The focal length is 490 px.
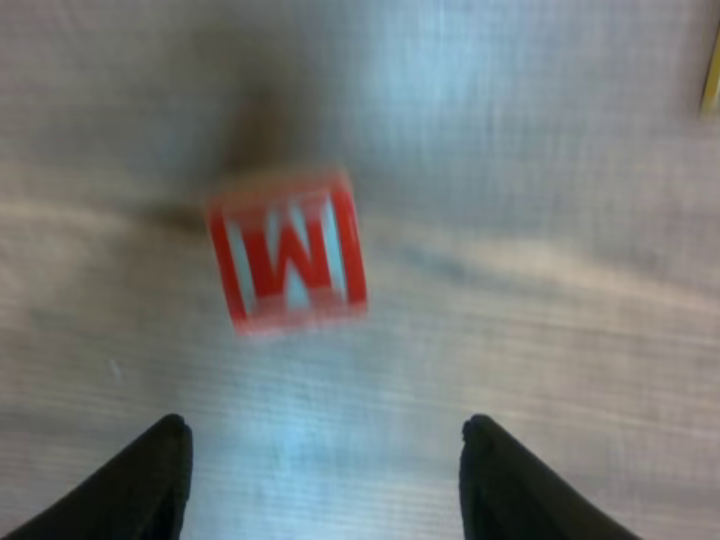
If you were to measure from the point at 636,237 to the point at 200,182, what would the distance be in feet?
0.394

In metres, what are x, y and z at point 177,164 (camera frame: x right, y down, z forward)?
(-0.047, -0.027, 0.123)

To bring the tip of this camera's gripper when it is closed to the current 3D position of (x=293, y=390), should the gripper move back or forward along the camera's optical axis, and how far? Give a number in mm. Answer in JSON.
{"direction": "forward", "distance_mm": 50}

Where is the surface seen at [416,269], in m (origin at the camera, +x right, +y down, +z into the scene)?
(0.015, 0.000, 0.137)

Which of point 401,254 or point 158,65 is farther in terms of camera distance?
point 401,254

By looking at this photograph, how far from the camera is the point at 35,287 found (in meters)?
0.128

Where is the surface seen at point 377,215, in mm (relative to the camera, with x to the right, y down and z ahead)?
(4, -15, 132)

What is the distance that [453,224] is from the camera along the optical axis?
0.135 meters

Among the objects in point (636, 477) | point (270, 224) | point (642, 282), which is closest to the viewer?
point (270, 224)

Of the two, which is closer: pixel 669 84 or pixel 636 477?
pixel 669 84

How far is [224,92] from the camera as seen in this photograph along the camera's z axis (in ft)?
0.390

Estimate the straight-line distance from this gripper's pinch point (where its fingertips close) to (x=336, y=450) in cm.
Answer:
6.2

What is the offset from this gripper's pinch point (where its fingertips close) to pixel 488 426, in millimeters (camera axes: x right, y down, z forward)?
(32, -6, -6)

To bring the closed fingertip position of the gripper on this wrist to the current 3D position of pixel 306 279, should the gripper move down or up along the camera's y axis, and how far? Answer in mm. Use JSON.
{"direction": "up", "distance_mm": 32}

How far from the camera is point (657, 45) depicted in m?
0.127

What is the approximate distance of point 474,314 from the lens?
143 mm

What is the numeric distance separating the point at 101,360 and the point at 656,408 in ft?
0.557

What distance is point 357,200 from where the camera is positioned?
0.130 meters

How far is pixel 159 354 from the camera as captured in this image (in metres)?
0.137

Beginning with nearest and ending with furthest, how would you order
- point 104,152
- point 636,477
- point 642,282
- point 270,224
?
1. point 270,224
2. point 104,152
3. point 642,282
4. point 636,477

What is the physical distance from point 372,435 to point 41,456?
104 mm

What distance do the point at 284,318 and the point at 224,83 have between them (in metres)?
0.061

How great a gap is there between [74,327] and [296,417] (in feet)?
0.229

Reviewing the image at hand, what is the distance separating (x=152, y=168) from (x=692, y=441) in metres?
0.184

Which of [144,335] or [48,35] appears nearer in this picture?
[48,35]

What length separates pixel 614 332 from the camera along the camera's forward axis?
149 millimetres

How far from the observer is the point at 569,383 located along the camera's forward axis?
15.3 centimetres
